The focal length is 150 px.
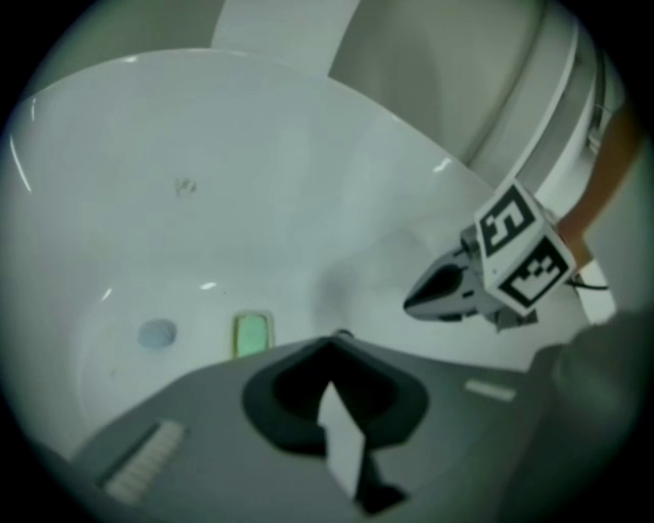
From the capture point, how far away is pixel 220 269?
0.294m

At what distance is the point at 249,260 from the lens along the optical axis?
313 millimetres

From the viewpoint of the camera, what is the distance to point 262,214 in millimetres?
255

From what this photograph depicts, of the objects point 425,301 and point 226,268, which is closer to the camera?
point 425,301

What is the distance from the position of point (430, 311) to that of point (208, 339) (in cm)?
38.3

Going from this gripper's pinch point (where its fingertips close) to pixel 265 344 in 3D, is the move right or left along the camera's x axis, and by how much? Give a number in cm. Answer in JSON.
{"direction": "left", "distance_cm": 13.1}

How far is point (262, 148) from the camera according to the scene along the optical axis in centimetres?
18.2

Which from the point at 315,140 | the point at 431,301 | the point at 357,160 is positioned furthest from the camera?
the point at 357,160

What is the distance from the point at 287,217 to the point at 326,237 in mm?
95

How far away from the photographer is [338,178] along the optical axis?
0.814 ft

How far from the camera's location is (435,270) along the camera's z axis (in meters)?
0.175

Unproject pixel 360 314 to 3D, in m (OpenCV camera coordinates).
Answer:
(0.082, 0.134, 0.372)

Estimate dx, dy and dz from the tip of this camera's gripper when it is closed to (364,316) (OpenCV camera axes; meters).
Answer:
(0.084, 0.085, 0.258)

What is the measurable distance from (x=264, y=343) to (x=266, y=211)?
0.822 feet

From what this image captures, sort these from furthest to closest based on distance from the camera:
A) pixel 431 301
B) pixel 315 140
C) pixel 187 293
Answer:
pixel 187 293 → pixel 315 140 → pixel 431 301

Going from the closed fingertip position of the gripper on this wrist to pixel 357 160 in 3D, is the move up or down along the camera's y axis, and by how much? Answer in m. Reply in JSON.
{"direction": "up", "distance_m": 0.224}

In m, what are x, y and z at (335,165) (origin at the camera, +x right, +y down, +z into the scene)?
(0.013, -0.157, 0.231)

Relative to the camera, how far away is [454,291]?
5.60 inches

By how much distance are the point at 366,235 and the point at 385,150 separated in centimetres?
17.6

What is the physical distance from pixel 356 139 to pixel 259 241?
25.4 cm

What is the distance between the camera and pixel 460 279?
5.61 inches

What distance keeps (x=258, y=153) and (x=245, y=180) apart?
0.045 m

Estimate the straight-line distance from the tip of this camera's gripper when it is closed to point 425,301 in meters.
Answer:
0.130

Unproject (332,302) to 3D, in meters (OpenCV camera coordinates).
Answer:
(0.013, 0.109, 0.393)

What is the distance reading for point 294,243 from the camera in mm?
320

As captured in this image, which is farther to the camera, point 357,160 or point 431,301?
point 357,160
